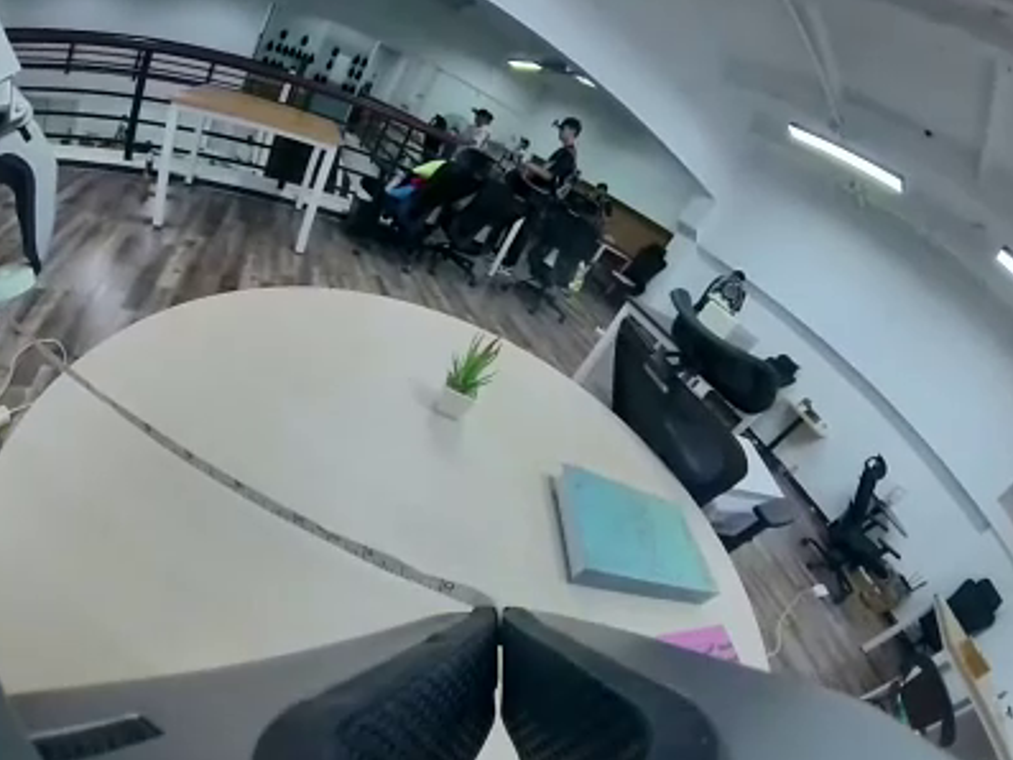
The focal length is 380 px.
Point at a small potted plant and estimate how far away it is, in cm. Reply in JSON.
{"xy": [473, 371], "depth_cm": 51.3}
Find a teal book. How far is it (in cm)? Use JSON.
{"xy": [626, 539], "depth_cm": 48.0}
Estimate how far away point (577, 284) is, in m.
3.431
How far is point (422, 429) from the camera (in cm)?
50.0
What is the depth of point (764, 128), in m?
3.568
